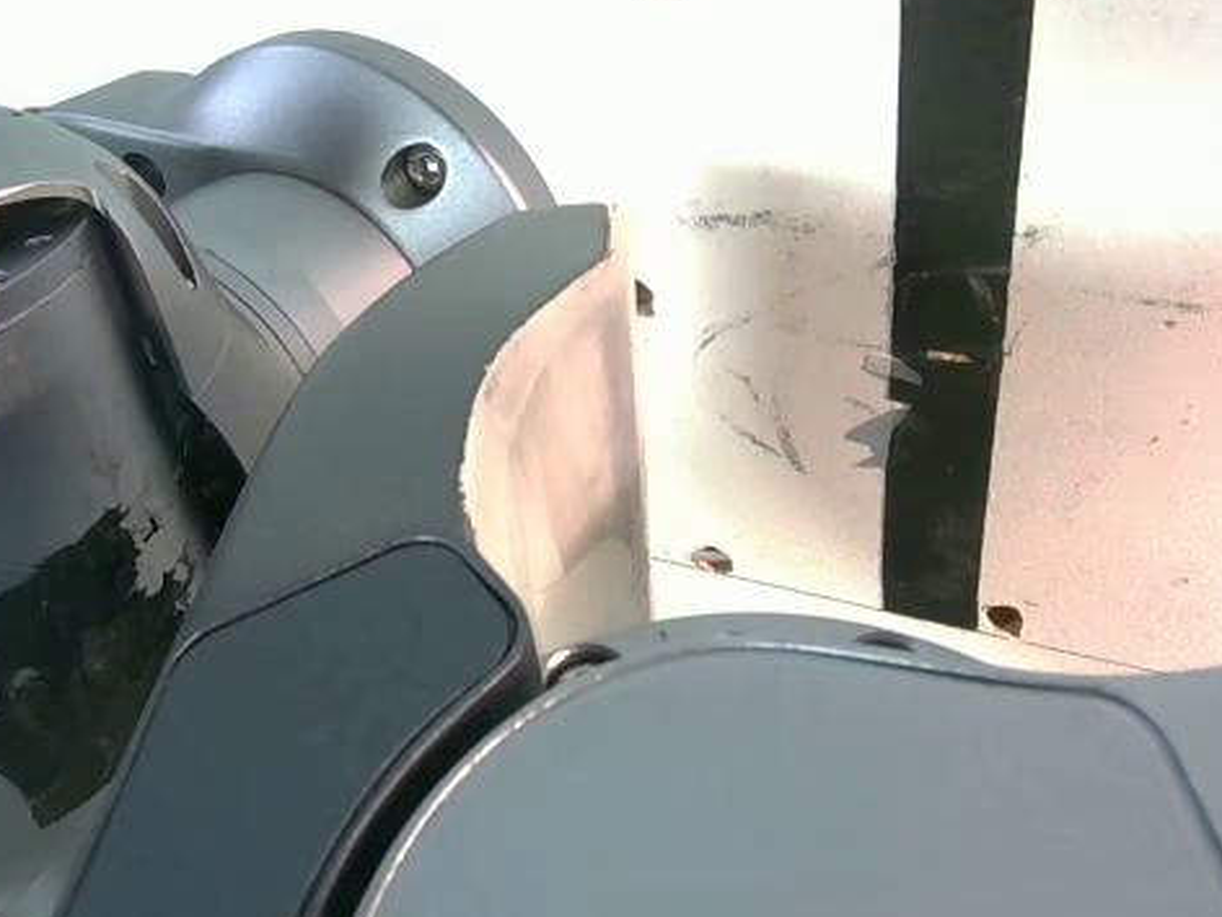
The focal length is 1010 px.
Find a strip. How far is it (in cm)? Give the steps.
Pixel: (961, 249)
Endpoints: (893, 247), (1011, 258)
Apparent size = √((1011 − 893)² + (258 − 247)²) = 119 px
Physical size ≈ 2.1 cm
Distance = focal length × physical size ÷ apparent size = 1010 × 2.1 ÷ 119 = 17.8 cm
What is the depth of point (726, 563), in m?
0.242
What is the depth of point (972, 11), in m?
0.161
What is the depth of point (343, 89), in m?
0.199
